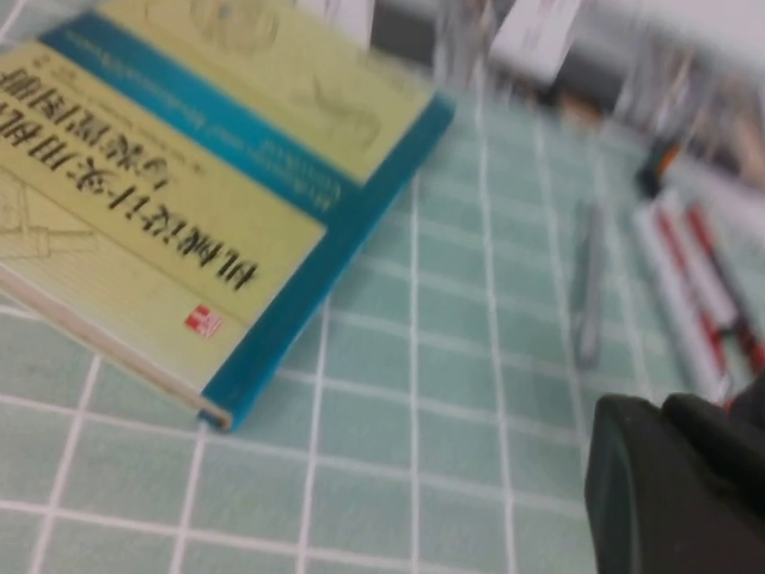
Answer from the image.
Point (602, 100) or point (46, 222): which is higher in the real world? point (46, 222)
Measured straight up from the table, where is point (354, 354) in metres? 0.000m
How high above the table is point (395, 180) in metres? 0.022m
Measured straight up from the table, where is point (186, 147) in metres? 0.026m
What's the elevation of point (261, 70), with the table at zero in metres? 0.026m
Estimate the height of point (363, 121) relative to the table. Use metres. 0.023m
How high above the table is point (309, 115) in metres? 0.025m
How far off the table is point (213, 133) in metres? 0.026m
